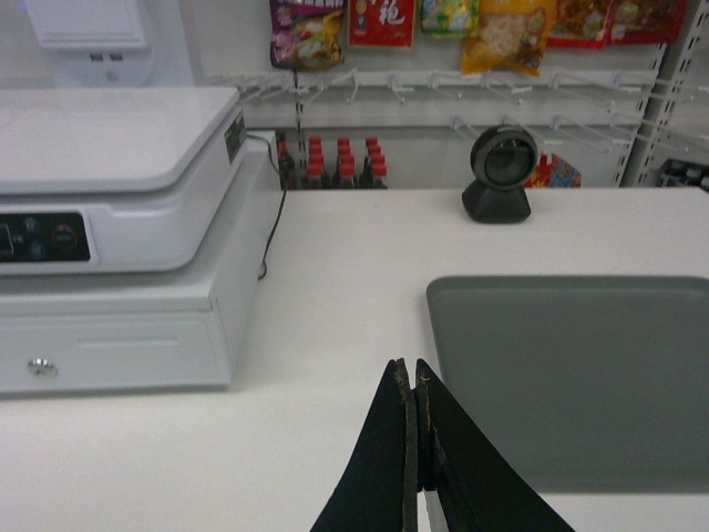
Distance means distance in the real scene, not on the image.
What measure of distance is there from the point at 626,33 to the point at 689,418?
0.977 m

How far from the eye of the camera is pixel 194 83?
1.953 ft

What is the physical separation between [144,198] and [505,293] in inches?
14.75

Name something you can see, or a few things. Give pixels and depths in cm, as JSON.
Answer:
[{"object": "boxy white register", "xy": [123, 223], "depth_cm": 30.4}]

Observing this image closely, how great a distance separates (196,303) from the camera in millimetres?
331

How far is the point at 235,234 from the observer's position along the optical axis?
0.411 metres

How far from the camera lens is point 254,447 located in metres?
0.344

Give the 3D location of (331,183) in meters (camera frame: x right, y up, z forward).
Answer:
(-0.069, 0.193, 0.948)

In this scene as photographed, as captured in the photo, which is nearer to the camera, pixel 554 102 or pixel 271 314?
pixel 271 314

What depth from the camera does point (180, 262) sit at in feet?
1.070

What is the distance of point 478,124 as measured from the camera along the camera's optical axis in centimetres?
112.9

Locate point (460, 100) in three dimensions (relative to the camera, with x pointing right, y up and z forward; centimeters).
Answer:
(23.6, 42.8, 109.5)

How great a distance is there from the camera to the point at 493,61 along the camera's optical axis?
1.014 m

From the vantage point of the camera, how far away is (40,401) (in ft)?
1.231

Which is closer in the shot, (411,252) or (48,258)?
(48,258)

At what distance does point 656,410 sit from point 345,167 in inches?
27.44

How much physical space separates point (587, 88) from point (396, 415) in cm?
124.9

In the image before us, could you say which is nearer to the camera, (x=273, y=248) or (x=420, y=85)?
(x=273, y=248)
